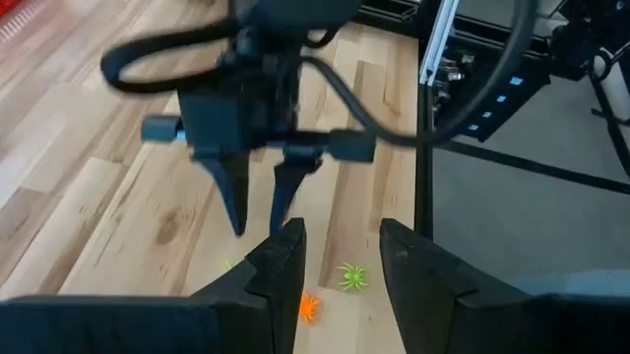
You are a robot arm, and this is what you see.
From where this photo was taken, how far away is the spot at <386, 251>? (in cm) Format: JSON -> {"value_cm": 9.7}
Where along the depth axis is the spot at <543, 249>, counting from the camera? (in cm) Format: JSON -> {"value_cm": 132.2}
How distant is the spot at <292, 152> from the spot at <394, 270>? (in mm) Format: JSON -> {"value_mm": 163}
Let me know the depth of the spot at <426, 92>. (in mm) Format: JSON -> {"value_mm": 466}
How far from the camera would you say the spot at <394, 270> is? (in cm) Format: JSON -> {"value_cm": 9.0}
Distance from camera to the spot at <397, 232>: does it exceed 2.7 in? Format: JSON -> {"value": true}
